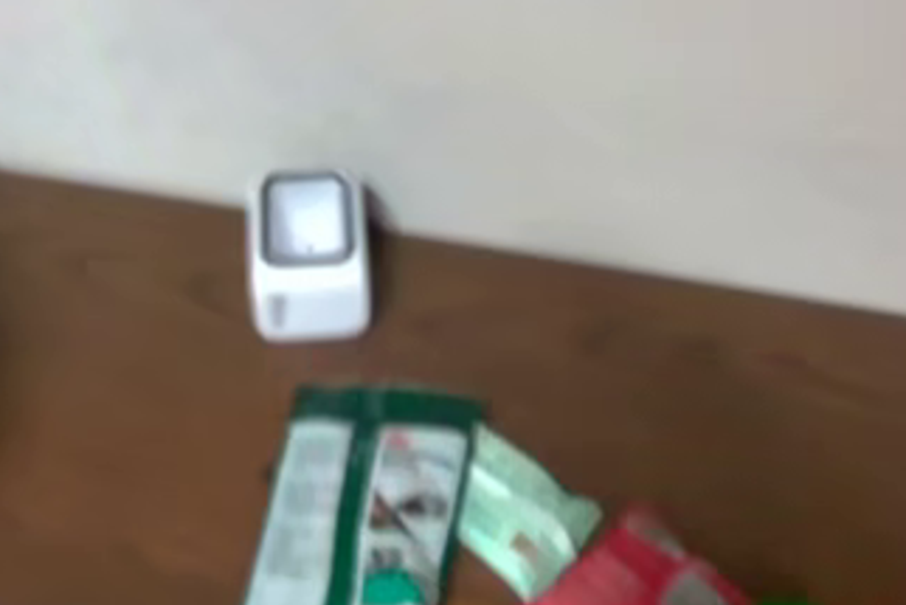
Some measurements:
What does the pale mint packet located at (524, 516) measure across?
Just about 8.5 centimetres.

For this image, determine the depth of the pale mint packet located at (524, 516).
Estimated at 60.7 centimetres.

